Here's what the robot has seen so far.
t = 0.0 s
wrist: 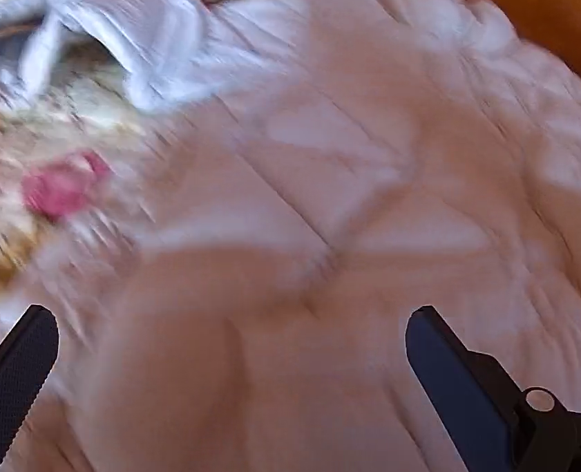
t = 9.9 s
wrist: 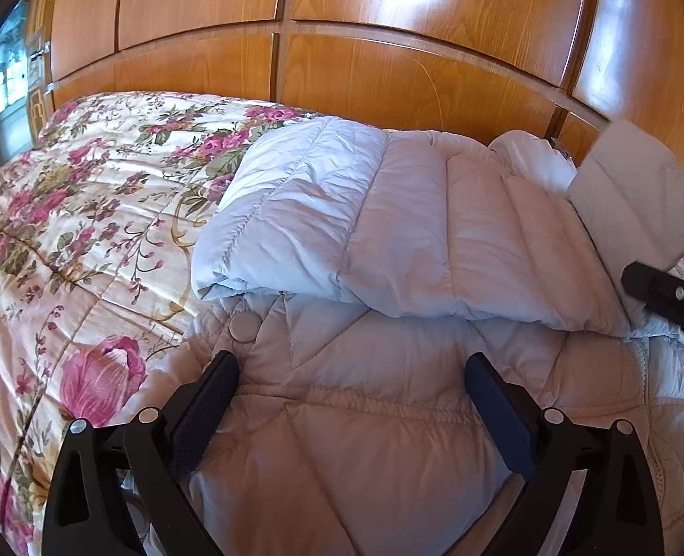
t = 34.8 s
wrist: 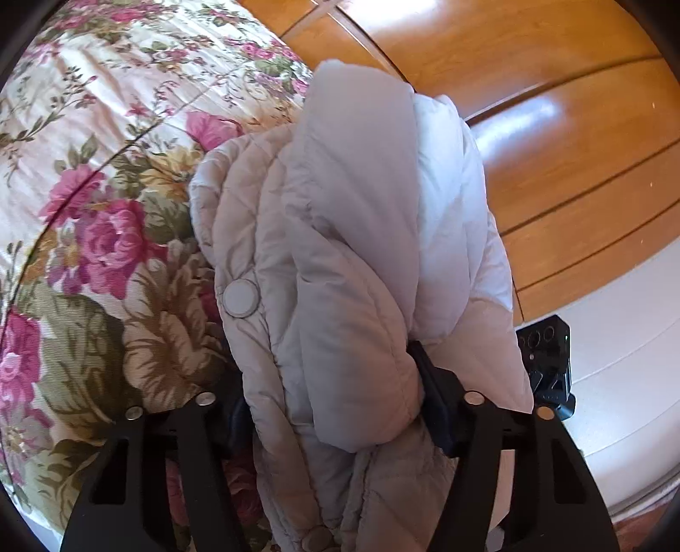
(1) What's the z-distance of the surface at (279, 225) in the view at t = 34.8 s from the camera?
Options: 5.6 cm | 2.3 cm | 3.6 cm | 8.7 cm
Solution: 8.7 cm
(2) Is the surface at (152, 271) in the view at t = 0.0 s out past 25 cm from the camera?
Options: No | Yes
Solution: No
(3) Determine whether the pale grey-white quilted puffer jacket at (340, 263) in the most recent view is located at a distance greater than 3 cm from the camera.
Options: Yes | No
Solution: Yes
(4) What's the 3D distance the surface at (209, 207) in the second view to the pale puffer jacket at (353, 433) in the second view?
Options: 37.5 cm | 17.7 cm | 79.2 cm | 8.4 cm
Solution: 17.7 cm
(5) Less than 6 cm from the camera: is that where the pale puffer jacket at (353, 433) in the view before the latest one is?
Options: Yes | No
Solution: No
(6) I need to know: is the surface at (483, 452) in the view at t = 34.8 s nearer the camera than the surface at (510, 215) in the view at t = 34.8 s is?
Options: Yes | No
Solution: Yes
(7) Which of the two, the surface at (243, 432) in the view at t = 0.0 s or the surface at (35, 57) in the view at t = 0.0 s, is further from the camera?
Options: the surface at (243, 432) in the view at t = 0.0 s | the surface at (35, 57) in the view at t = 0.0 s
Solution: the surface at (35, 57) in the view at t = 0.0 s
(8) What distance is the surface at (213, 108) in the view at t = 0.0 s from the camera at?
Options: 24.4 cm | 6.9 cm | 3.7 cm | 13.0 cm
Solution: 24.4 cm
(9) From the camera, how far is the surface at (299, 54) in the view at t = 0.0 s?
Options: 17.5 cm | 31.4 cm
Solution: 31.4 cm
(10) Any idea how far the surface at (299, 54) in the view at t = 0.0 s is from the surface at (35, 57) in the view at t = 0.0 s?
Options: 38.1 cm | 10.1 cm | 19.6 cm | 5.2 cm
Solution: 19.6 cm
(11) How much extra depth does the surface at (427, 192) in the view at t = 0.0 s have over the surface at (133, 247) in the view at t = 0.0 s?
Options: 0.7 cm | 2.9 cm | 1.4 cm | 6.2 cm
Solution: 6.2 cm
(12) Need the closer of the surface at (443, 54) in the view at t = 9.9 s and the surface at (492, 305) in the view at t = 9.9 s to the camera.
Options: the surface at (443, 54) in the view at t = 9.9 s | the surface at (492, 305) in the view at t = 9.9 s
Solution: the surface at (492, 305) in the view at t = 9.9 s
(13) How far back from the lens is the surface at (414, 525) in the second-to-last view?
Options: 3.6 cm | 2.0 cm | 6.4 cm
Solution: 6.4 cm
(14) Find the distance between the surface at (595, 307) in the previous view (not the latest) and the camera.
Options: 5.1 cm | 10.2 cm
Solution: 10.2 cm
